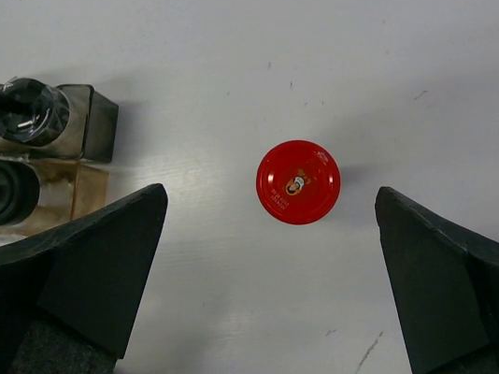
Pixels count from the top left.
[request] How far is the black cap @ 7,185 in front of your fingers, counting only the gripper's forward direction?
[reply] ~0.096m
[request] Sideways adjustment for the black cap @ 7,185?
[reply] 0.236m to the left
